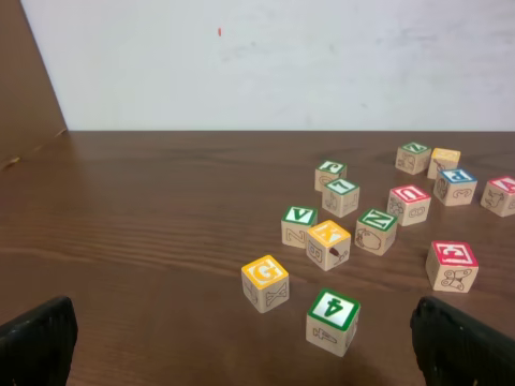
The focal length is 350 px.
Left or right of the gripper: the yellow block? Right
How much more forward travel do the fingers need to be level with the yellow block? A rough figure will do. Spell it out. Fifteen centimetres
